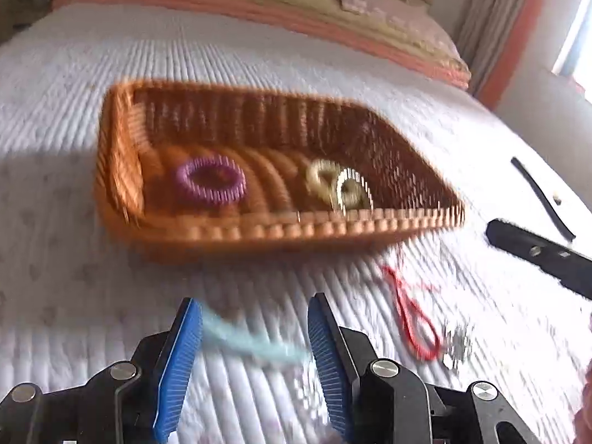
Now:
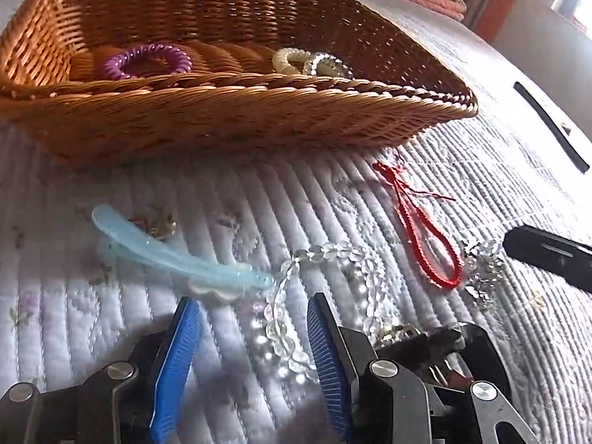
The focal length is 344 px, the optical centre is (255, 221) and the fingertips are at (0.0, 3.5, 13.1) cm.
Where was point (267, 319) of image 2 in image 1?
[304, 380]
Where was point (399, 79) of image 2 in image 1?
[405, 197]
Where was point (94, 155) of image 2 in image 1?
[179, 259]
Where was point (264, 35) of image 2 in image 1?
[297, 141]
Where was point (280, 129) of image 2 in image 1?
[314, 246]
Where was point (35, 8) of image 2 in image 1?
[117, 113]
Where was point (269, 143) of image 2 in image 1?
[305, 252]
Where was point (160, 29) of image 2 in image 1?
[212, 131]
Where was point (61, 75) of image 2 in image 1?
[137, 176]
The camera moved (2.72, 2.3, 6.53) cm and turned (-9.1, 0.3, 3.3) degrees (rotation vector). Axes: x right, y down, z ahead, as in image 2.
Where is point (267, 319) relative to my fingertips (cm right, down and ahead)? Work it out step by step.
Same point in image 1: (304, 380)
Lens distortion: too large to triangulate
Depth: about 13.3 cm
Right of the camera = (x - centre x) * depth / focal length = (267 - 255) * 13.3 / 344 = 0.5 cm
Down from the camera = (y - centre y) * depth / focal length = (319 - 221) * 13.3 / 344 = 3.8 cm
Offset = (right, down, depth) - fingertips = (0.5, 3.8, 13.3) - (0.0, 3.5, 13.1) = (0.5, 0.3, 0.2) cm
Between the fingers? yes
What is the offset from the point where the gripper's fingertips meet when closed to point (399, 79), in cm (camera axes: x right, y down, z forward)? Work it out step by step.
Same point in image 1: (405, 197)
Lens distortion: too large to triangulate
Depth: about 24.1 cm
Right of the camera: about 11.5 cm
Down from the camera: about -11.4 cm
Offset = (right, down, depth) - fingertips = (11.5, -11.4, 24.1) - (0.0, 3.5, 13.1) = (11.5, -14.9, 11.0) cm
Between the fingers? no
